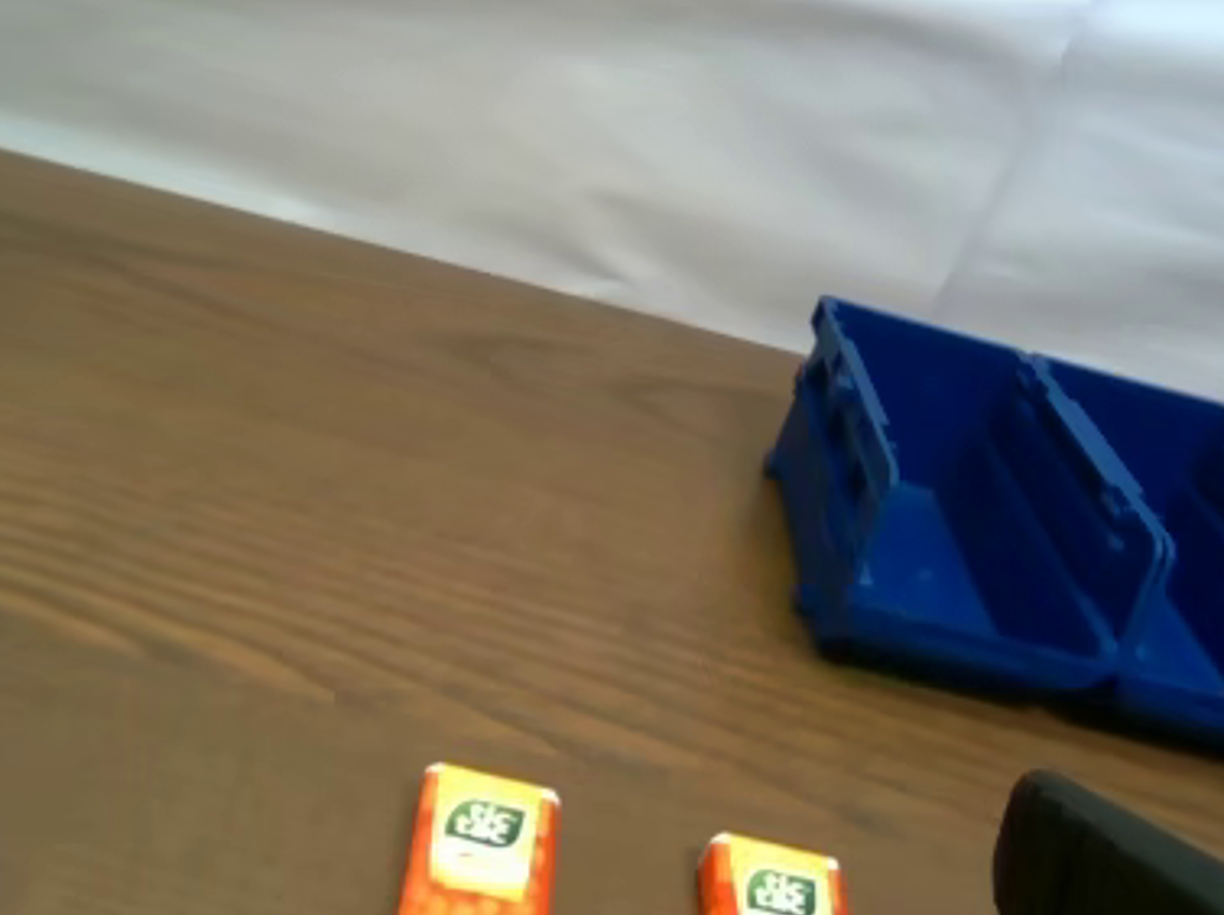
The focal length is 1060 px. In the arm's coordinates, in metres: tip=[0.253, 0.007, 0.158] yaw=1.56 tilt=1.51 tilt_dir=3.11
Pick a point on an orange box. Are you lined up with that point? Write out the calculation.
Orange box: pixel (478, 877)
Where the gripper would land if lowered straight down: below the picture
Offset right in the picture ~ 0.032 m
Offset up in the picture ~ 0.111 m
Picture right, in the arm's axes = (cos(yaw), sin(yaw)) = (cos(1.56), sin(1.56)) = (0.011, 1.000)
Picture up, in the arm's axes = (-sin(yaw), cos(yaw)) = (-1.000, 0.011)
Move = offset right * picture right + offset up * picture up = 0.032 * (0.011, 1.000) + 0.111 * (-1.000, 0.011) = (-0.111, 0.033) m
Target = tip + move = (0.253, 0.007) + (-0.111, 0.033) = (0.142, 0.040) m
Length of the move = sqrt((-0.111)**2 + 0.033**2) = 0.116 m
Lined up (within 0.02 m)? 0.116 >= 0.02, so no
